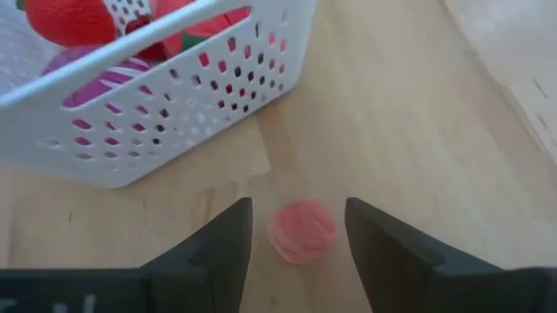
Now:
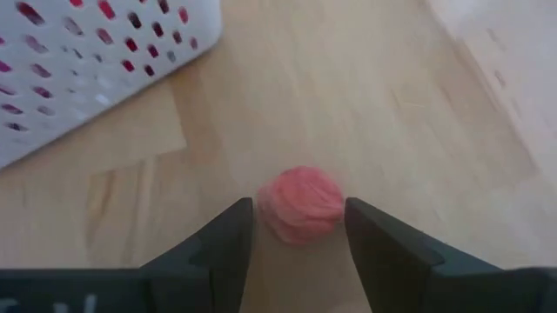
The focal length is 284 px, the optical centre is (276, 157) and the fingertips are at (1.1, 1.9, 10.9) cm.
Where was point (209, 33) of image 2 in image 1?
[291, 77]
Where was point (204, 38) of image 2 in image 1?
[287, 81]
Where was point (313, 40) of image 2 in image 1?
[376, 83]
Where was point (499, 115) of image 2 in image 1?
[542, 155]
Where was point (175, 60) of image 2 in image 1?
[265, 100]
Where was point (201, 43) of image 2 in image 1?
[284, 85]
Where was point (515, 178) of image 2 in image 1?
out of view
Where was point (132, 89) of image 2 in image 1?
[228, 123]
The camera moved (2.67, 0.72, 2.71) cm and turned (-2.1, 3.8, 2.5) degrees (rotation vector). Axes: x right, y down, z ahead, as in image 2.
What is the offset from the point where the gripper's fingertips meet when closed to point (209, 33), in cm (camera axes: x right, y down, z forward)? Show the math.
In image 1: (291, 77)
Lens distortion: small
With the camera's turn undone = (291, 77) rotated by (2.1, -3.8, -2.5) degrees = (268, 66)
Parallax in x = 268 - 209 = 59 px
Pixels from centre = 268 - 276 = -8 px
Depth = (focal length * move right - pixels from centre * move ahead) / parallax = (284 * 2.67 - (-8) * 2.71) / 59 = (758.28 - (-21.68)) / 59 = 779.96 / 59 = 13.2 cm
Right of the camera = (x - centre x) * depth / focal length = (209 - 276) * 13.2 / 284 = -3.1 cm
Down from the camera = (y - centre y) * depth / focal length = (33 - 157) * 13.2 / 284 = -5.8 cm
From the fingertips = (right, down, depth) - fingertips = (-3.1, -5.8, 13.2) - (1.1, 1.9, 10.9) = (-4.2, -7.7, 2.3) cm
Between the fingers? no
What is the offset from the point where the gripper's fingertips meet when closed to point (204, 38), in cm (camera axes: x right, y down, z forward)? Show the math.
In image 1: (287, 81)
Lens distortion: small
With the camera's turn undone = (287, 81) rotated by (2.1, -3.8, -2.5) degrees = (265, 70)
Parallax in x = 265 - 204 = 61 px
Pixels from centre = 265 - 276 = -11 px
Depth = (focal length * move right - pixels from centre * move ahead) / parallax = (284 * 2.67 - (-11) * 2.71) / 61 = (758.28 - (-29.81)) / 61 = 788.09 / 61 = 12.9 cm
Right of the camera = (x - centre x) * depth / focal length = (204 - 276) * 12.9 / 284 = -3.3 cm
Down from the camera = (y - centre y) * depth / focal length = (38 - 157) * 12.9 / 284 = -5.4 cm
From the fingertips = (right, down, depth) - fingertips = (-3.3, -5.4, 12.9) - (1.1, 1.9, 10.9) = (-4.4, -7.3, 2.0) cm
Between the fingers? no
